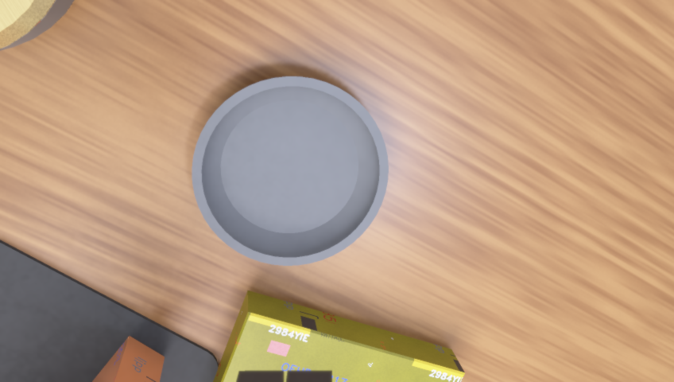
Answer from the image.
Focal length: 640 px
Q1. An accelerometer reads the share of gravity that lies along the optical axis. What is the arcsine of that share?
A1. 70°

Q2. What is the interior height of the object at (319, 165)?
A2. 0.4 inches

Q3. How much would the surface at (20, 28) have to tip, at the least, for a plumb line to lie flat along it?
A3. 45°

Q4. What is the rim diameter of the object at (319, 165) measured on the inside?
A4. 2.7 inches

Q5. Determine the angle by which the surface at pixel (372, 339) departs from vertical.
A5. 0°

